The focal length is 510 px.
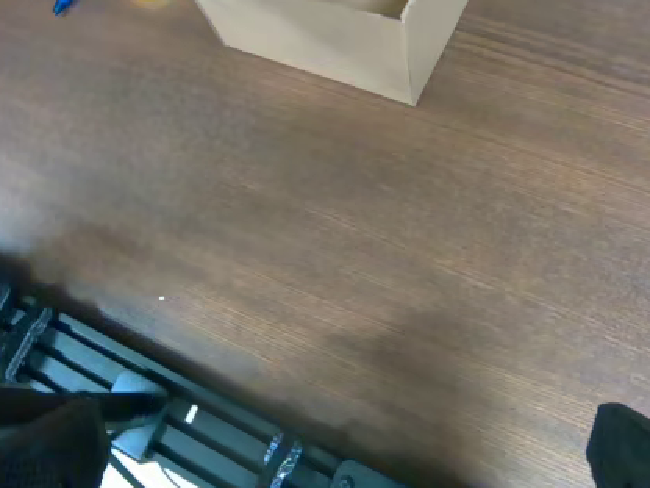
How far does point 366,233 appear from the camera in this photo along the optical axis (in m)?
0.387

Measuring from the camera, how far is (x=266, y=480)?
0.333m

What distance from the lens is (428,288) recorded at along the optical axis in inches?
14.29

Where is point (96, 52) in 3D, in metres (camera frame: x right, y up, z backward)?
(-0.228, 0.191, -0.513)

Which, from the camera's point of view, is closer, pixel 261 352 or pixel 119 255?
pixel 261 352

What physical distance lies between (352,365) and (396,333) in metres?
0.038

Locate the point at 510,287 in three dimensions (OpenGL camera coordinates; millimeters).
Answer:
(130, -30, -348)

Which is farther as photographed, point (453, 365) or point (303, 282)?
point (303, 282)

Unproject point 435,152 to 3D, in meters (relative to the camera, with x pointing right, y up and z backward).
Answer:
(0.086, 0.071, -0.391)

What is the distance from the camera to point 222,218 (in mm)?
423

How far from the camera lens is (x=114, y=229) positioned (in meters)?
0.448

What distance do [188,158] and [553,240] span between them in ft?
1.004

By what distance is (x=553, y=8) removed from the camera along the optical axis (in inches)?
15.69

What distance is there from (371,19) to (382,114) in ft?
0.320

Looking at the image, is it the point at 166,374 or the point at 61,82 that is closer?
the point at 166,374

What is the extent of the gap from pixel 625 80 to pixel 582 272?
0.154 m

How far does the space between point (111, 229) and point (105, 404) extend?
17.9 centimetres

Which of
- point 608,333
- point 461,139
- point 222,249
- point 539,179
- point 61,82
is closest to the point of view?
point 608,333

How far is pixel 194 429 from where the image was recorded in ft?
1.186

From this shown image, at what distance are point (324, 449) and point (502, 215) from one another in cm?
20.6

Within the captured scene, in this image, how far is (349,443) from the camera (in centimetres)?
34.9

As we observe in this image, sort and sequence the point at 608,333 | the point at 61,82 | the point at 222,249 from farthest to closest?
1. the point at 61,82
2. the point at 222,249
3. the point at 608,333

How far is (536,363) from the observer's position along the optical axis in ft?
1.084
